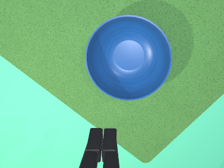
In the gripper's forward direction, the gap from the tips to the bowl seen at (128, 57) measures 0.299 m.
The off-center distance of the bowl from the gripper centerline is 0.030 m to the right.
